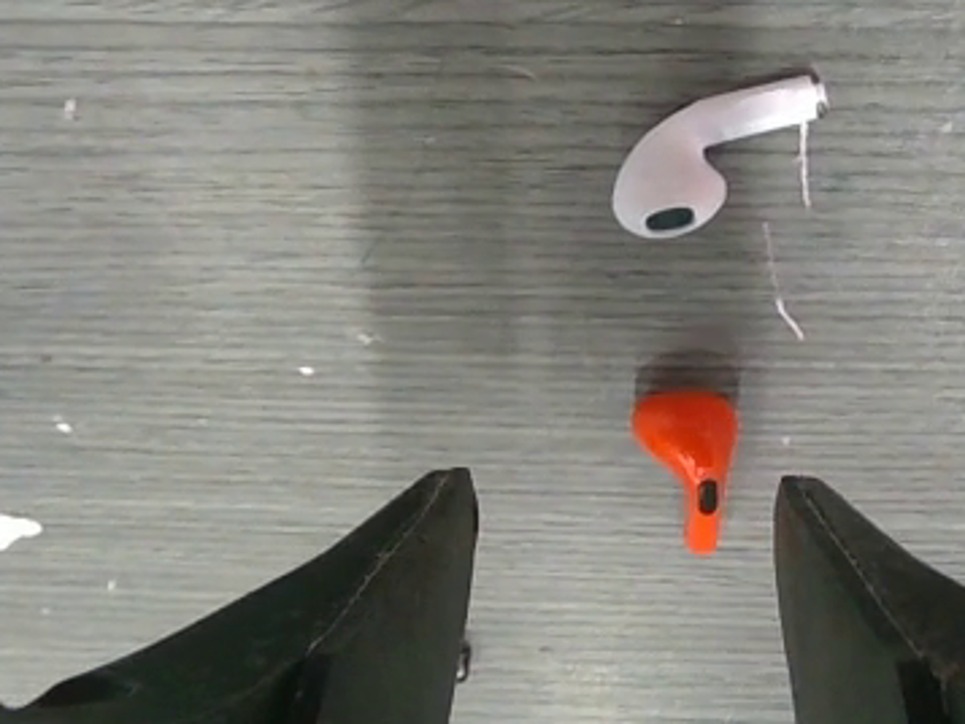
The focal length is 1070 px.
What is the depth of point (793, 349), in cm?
16.8
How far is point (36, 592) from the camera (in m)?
0.196
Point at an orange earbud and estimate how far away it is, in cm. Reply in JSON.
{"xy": [685, 428], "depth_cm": 16.4}
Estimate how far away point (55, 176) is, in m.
0.157
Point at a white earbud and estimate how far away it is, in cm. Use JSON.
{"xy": [671, 190], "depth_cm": 14.2}
